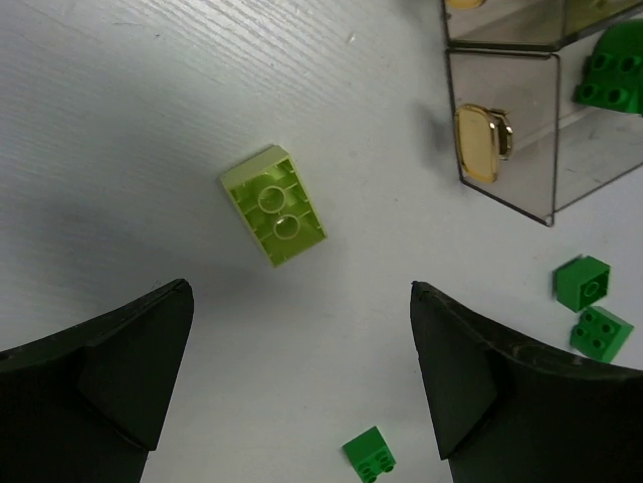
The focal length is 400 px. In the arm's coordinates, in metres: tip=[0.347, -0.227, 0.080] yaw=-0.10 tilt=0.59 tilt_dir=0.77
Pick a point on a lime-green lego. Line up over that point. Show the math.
Lime-green lego: at (264, 186)
Spot straight below the gripper: (265, 241)
Gap right in the picture: about 0.001 m
Gap up in the picture: about 0.026 m
Picture right, in the arm's axes = (cos(yaw), sin(yaw)) = (cos(-0.10), sin(-0.10)) = (0.995, -0.100)
Picture up, in the arm's axes = (-sin(yaw), cos(yaw)) = (0.100, 0.995)
Move = gap right * picture right + gap up * picture up = 0.001 * (0.995, -0.100) + 0.026 * (0.100, 0.995) = (0.004, 0.026) m
Target = tip + move = (0.347, -0.227) + (0.004, 0.026) = (0.351, -0.201) m
Length of the move = sqrt(0.004^2 + 0.026^2) = 0.026 m
Lined up before moving (within 0.02 m)? 0.026 >= 0.02, so no
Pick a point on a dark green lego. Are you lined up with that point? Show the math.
Dark green lego: at (599, 336)
Spot straight below the gripper: (265, 241)
Gap right in the picture: about 0.292 m
Gap up in the picture: about -0.143 m
Picture right, in the arm's axes = (cos(yaw), sin(yaw)) = (cos(-0.10), sin(-0.10)) = (0.995, -0.100)
Picture up, in the arm's axes = (-sin(yaw), cos(yaw)) = (0.100, 0.995)
Move = gap right * picture right + gap up * picture up = 0.292 * (0.995, -0.100) + (-0.143) * (0.100, 0.995) = (0.276, -0.171) m
Target = tip + move = (0.347, -0.227) + (0.276, -0.171) = (0.623, -0.398) m
Length of the move = sqrt(0.276^2 + (-0.171)^2) = 0.325 m
Lined up (within 0.02 m)? 0.325 >= 0.02, so no
